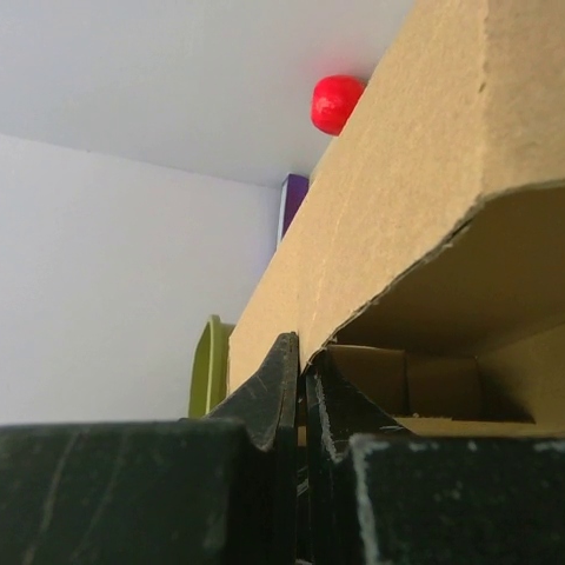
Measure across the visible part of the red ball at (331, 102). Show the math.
Actual size ≈ 7.2 cm
Endpoints: (319, 128), (345, 76)
Apparent size = sqrt((345 - 319)^2 + (128 - 76)^2) = 58 px
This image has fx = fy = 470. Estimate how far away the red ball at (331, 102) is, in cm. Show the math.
Depth = focal length * actual size / apparent size = 470 * 7.2 / 58 = 58.3 cm
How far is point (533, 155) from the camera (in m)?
0.063
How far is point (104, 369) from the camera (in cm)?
72.6
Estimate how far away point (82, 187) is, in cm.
78.7
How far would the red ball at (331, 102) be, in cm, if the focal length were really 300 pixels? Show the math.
Depth = focal length * actual size / apparent size = 300 * 7.2 / 58 = 37.2 cm
